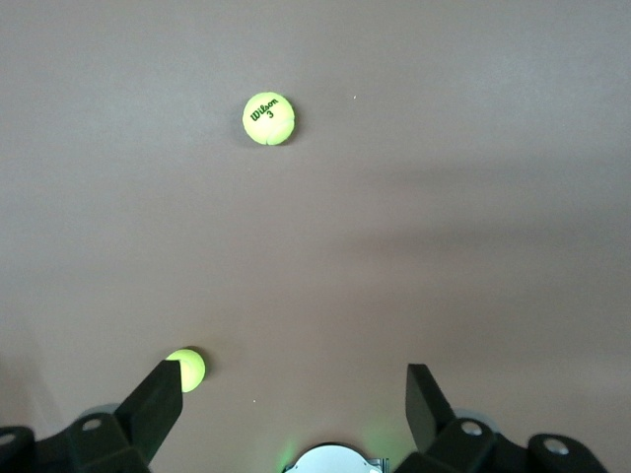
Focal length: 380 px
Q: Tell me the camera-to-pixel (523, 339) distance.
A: 639 mm
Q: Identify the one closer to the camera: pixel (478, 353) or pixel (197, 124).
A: Pixel (197, 124)
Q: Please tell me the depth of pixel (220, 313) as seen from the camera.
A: 627 mm
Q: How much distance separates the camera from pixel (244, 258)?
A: 602 mm
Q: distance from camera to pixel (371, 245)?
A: 596 mm
